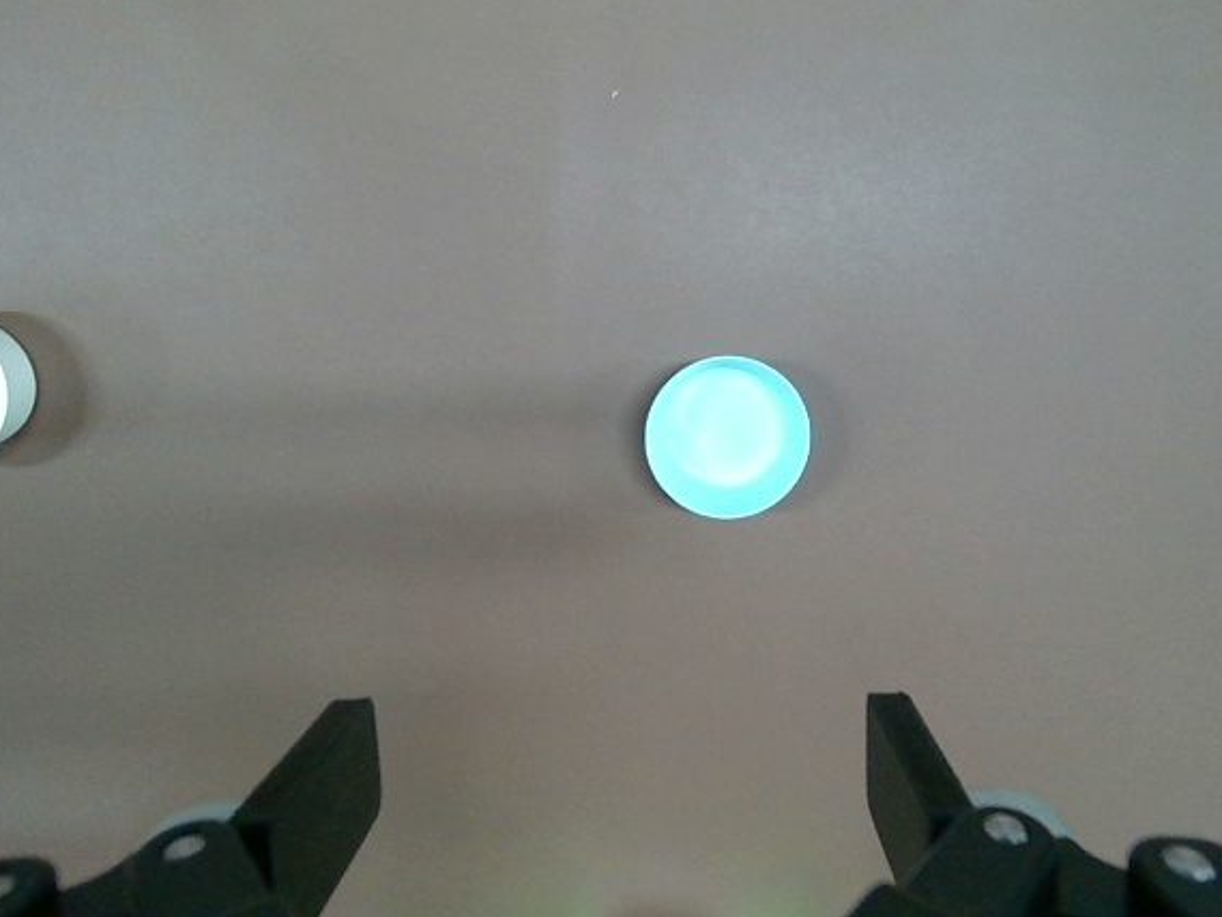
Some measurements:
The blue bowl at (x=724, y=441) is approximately twelve centimetres in width.
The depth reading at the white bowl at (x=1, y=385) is fifty-nine centimetres.
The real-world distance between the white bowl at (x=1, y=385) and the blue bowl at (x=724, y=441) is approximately fifty-three centimetres.
